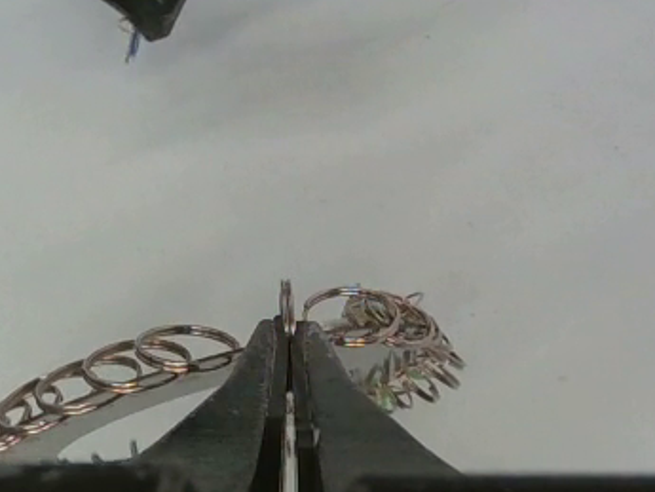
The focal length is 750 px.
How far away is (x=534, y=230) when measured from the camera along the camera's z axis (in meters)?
0.480

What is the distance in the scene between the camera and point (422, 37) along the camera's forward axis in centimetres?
52.5

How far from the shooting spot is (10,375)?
383 millimetres

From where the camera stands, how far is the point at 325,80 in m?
0.494

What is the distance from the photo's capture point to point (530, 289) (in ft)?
1.518

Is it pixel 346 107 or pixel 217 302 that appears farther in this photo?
pixel 346 107

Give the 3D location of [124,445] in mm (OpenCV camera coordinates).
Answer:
(-104, 102, 374)

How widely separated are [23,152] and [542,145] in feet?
1.094

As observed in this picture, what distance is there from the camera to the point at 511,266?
46.7 centimetres

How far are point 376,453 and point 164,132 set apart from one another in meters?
0.400

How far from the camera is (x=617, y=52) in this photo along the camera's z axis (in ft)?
1.821

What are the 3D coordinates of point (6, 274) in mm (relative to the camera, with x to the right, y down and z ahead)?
(-178, 16, 403)

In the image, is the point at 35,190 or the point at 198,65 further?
the point at 198,65

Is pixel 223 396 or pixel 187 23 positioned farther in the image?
pixel 187 23

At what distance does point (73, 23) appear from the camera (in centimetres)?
47.2

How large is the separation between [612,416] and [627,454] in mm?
22

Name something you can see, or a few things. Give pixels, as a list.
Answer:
- keyring [139, 352]

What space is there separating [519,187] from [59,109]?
0.970 ft
